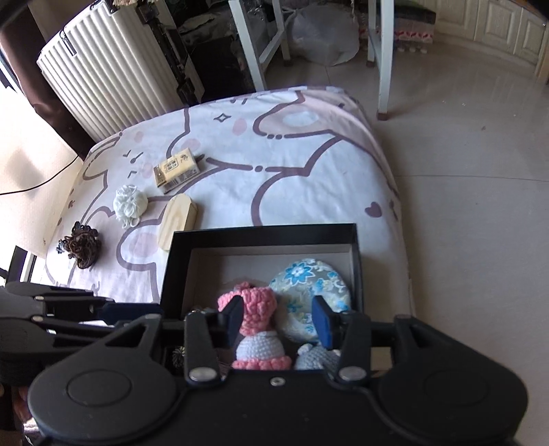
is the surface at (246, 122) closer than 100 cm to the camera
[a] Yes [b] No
a
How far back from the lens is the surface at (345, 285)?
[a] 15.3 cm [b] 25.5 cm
b
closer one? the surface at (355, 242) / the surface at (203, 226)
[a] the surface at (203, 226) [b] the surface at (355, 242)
b
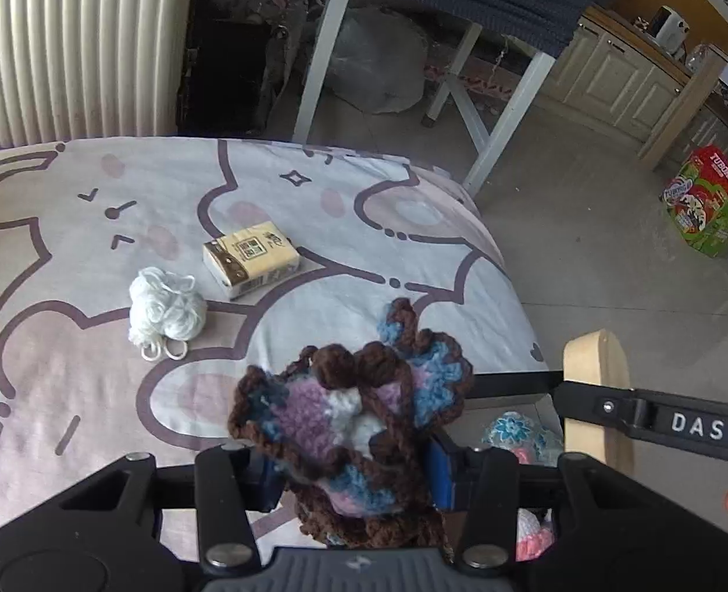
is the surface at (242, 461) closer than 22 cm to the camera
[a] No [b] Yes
b
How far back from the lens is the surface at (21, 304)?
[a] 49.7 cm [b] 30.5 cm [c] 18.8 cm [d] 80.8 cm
b
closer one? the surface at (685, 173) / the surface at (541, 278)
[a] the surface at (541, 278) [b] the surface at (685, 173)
a
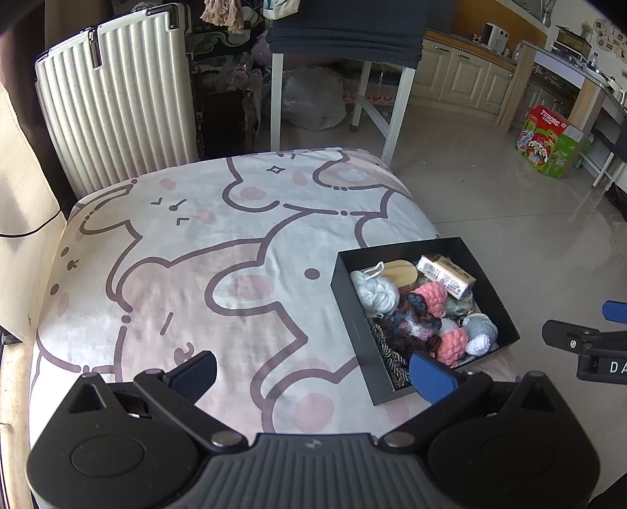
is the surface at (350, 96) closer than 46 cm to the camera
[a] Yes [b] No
b
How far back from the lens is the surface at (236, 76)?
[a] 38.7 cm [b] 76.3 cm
b
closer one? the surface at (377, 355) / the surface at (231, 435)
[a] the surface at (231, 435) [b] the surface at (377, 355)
a
